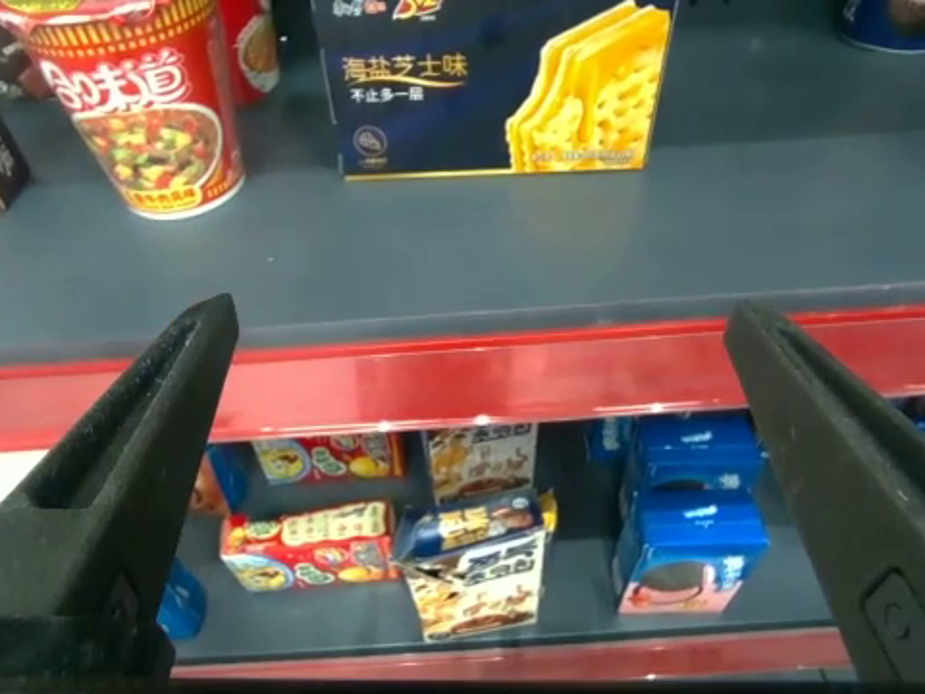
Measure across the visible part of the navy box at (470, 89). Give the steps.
Real size ≈ 16.0 cm
Opposite edges: (326, 89), (661, 89)
Size in pixels = 661 - 326 = 335 px
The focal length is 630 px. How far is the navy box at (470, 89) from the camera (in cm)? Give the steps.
Depth = focal length * real size / size in pixels = 630 * 16.0 / 335 = 30.1 cm
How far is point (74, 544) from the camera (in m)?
0.073
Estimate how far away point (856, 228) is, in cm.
29.2
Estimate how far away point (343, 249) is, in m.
0.295
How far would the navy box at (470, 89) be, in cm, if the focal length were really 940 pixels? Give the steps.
Depth = focal length * real size / size in pixels = 940 * 16.0 / 335 = 44.9 cm
